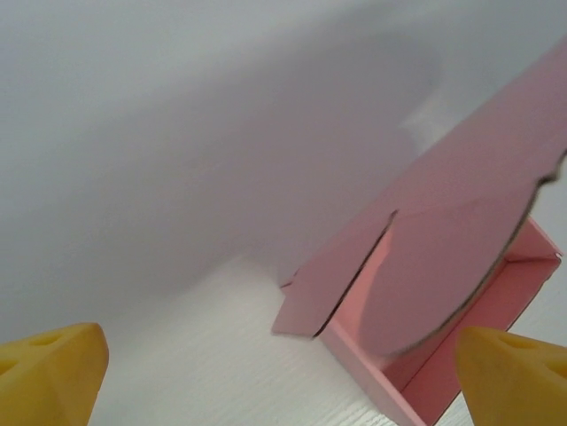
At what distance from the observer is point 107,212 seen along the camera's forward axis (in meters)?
0.208

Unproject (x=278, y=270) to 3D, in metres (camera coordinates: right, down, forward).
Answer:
(-0.001, 0.037, 0.224)

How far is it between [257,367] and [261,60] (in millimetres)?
220

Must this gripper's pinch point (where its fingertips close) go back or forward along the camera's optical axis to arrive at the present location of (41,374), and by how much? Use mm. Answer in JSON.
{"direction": "back", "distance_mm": 24}

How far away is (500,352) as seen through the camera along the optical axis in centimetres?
7.6

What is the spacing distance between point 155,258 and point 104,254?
0.029 metres

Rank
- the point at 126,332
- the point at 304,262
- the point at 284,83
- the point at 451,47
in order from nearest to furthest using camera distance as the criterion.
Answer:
the point at 126,332
the point at 304,262
the point at 284,83
the point at 451,47

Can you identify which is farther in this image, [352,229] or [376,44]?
[376,44]

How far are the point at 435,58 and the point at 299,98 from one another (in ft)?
0.494

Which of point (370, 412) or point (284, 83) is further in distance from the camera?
point (284, 83)

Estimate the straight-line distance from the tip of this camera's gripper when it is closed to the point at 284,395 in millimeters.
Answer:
131

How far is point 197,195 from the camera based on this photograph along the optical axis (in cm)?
22.5

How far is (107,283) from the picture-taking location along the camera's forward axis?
19.7 cm

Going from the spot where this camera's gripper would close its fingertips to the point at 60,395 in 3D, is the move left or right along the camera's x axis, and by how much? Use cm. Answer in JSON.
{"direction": "left", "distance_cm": 5.0}

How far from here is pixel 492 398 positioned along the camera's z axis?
7.9 centimetres

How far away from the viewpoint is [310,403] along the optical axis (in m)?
0.205

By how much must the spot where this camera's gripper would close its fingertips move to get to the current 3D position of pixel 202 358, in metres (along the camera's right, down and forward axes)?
(-0.047, 0.049, 0.105)

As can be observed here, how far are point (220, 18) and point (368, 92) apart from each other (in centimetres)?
13.3

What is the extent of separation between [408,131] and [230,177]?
155 mm

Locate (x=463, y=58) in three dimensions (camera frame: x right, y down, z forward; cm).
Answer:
(17.6, -14.9, 33.1)

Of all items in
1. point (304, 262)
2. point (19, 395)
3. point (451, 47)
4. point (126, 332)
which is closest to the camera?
point (19, 395)

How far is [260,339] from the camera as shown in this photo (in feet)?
0.685

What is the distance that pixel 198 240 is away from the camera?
21.7 centimetres

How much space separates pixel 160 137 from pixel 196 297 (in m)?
0.108

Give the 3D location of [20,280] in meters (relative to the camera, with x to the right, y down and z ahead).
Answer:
(-0.141, 0.036, 0.187)

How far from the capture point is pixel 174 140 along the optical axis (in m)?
0.233

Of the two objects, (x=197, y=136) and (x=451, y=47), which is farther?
(x=451, y=47)
